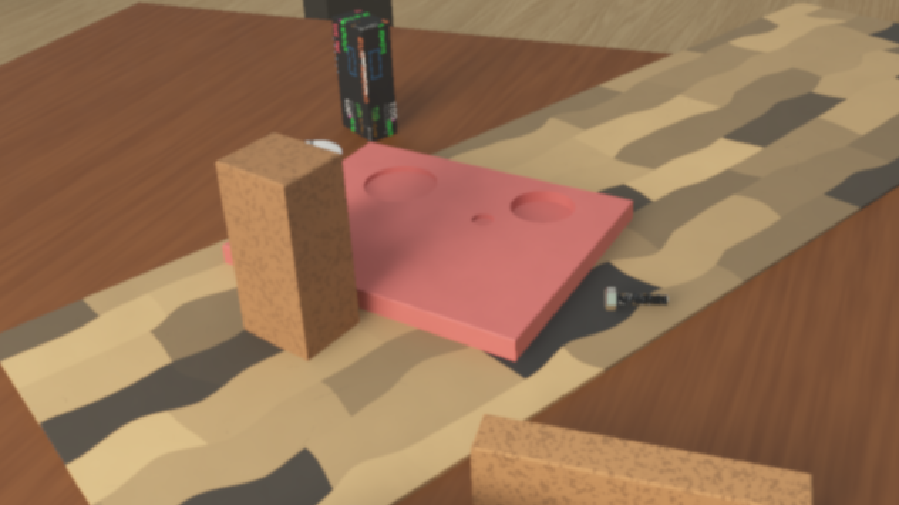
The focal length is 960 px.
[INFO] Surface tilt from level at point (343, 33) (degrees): 90
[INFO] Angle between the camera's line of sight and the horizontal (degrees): 32
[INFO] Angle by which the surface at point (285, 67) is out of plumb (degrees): 90
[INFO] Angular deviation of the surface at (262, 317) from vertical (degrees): 0
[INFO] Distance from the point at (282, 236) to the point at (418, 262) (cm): 9.8
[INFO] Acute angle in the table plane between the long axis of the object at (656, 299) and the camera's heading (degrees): 83
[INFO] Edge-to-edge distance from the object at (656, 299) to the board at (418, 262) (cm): 1.7
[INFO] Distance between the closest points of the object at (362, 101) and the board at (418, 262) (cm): 2.6
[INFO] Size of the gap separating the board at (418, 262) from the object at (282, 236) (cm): 0.6
